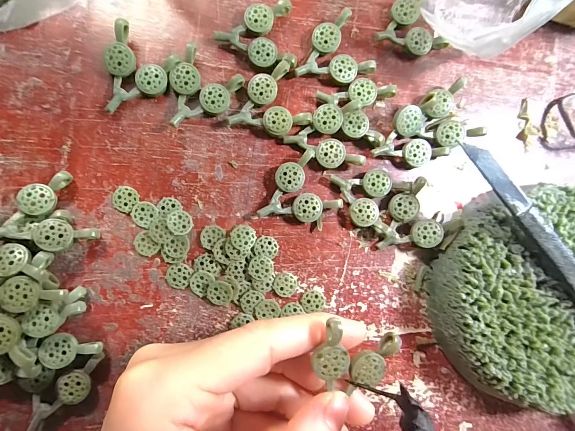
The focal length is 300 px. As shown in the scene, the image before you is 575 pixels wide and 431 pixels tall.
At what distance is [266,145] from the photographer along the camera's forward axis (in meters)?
0.15

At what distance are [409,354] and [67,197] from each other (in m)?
0.18

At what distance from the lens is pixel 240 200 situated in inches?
5.69

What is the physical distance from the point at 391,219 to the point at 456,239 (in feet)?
0.10

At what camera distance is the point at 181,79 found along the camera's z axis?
0.14 metres

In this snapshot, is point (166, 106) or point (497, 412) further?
point (497, 412)

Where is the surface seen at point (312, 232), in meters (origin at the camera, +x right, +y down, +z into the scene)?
(0.011, 0.009, 0.150)

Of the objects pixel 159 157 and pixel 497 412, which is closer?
pixel 159 157

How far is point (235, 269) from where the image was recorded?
0.14 metres

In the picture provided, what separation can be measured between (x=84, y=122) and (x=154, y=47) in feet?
0.16

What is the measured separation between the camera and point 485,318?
0.459ft

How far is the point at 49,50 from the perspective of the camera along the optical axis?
13.3cm

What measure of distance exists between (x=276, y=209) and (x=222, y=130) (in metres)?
0.05

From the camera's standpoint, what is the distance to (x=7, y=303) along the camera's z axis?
105 millimetres

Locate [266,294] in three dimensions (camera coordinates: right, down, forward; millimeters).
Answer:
(-11, 38, 142)

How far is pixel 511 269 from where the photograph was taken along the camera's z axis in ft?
0.47

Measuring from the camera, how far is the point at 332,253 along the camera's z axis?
0.15 m

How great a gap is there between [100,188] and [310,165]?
0.328ft

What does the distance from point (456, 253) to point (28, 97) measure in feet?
0.69

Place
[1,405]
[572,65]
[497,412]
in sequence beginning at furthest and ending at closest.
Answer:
[572,65], [497,412], [1,405]

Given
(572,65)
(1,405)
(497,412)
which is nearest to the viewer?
(1,405)

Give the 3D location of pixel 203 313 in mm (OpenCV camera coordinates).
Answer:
(-40, 46, 137)

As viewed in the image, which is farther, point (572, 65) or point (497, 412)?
point (572, 65)
